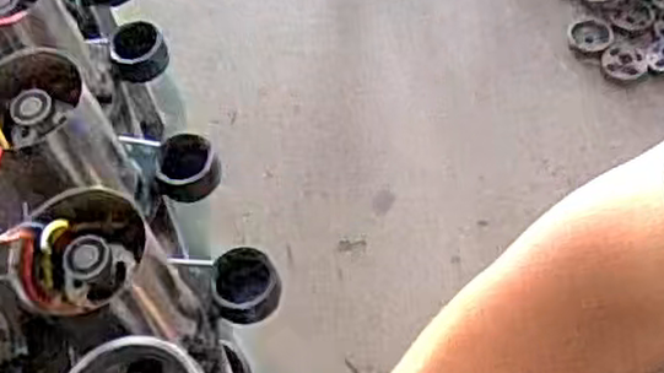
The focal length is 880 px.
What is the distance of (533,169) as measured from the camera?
5.448 ft

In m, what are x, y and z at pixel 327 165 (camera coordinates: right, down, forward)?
(-0.010, -0.042, 1.697)

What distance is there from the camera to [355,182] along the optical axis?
167.2 cm

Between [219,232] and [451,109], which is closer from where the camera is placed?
[219,232]

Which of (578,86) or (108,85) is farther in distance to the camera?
(578,86)

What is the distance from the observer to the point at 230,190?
64.58 inches

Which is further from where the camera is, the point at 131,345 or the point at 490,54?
the point at 490,54

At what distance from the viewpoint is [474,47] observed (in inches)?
71.85

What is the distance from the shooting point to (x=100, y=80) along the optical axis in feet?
2.669

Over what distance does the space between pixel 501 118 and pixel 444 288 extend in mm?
384

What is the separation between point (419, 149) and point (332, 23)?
1.198ft

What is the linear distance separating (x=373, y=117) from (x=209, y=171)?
1023 millimetres

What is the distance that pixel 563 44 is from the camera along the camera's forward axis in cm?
181.8

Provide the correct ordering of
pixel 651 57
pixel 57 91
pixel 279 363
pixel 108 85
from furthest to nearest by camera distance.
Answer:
pixel 651 57 > pixel 279 363 > pixel 108 85 > pixel 57 91

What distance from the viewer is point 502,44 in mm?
1830

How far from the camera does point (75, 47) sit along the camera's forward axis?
0.766 meters

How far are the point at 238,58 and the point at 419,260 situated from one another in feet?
1.901

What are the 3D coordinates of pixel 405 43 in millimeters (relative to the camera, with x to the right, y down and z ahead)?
(153, -298, 1830)

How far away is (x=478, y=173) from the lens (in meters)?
1.666

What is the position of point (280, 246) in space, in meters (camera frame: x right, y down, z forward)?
(-0.095, 0.109, 1.612)

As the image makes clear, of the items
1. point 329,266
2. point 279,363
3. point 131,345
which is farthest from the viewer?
point 329,266

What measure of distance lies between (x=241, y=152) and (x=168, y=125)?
6.36 inches

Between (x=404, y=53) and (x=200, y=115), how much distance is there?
439 mm
